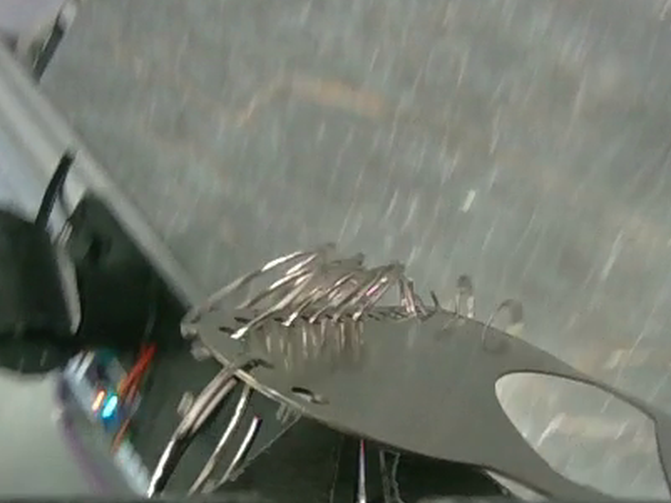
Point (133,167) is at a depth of 53.3 centimetres.
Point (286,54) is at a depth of 46.5 centimetres.
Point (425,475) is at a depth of 8.2 centimetres.
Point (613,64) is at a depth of 35.1 centimetres.
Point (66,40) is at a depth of 59.4 centimetres.
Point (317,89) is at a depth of 44.9 centimetres.
